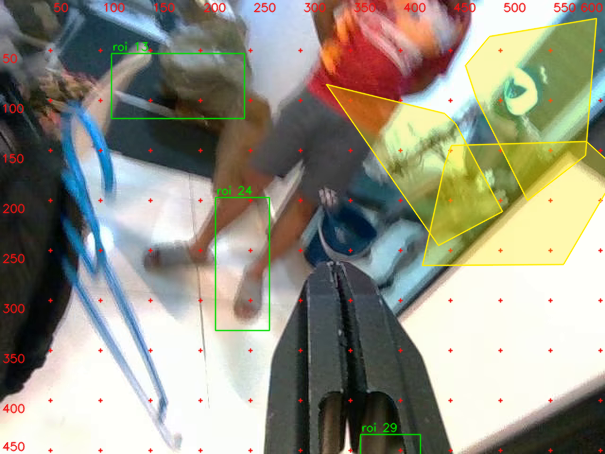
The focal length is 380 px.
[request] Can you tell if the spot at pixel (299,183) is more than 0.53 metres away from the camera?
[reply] yes
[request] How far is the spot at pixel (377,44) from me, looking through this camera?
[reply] around 1.119 metres
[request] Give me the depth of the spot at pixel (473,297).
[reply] around 0.841 metres
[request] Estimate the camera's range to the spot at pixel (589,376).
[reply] around 0.648 metres
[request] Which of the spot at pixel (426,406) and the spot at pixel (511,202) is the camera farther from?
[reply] the spot at pixel (511,202)
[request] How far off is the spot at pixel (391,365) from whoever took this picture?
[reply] around 0.072 metres
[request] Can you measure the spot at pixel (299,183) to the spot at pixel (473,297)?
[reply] around 0.679 metres
